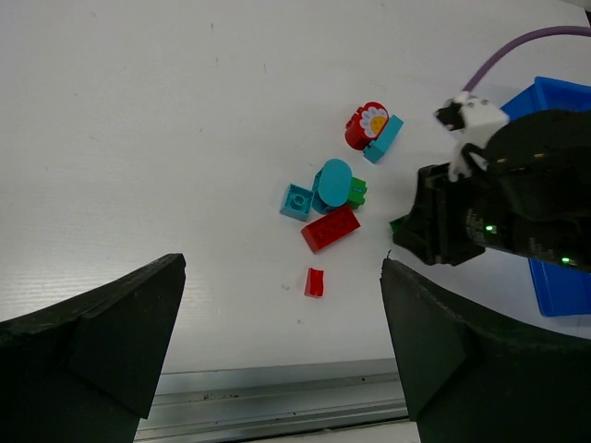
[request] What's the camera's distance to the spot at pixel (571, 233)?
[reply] 0.25 metres
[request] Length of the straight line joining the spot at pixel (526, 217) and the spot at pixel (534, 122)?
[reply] 0.06 metres
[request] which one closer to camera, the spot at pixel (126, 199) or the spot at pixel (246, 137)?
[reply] the spot at pixel (126, 199)
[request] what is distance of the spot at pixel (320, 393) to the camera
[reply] 0.39 metres
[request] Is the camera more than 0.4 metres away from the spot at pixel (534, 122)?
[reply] no
